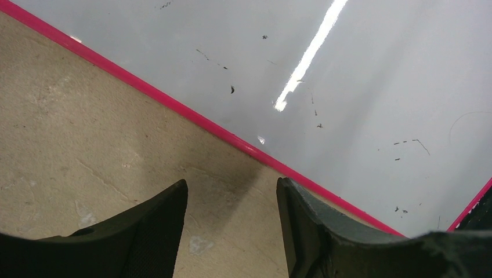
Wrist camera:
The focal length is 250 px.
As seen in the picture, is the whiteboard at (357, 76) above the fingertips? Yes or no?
yes
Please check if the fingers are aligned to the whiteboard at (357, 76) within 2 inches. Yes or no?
no
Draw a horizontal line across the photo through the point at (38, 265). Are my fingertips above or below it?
above
